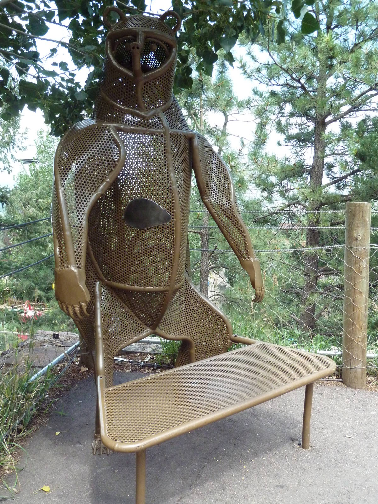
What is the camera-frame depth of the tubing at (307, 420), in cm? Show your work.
Opposite edges: (309, 383), (305, 449)
True size across the view ≈ 32.0 cm
Apparent size = √((309 - 305)² + (449 - 383)²) = 66 px
Focal length ≈ 510 px
Distance from the camera = focal length · true size / apparent size = 510 · 32.0 / 66 = 247.3 cm
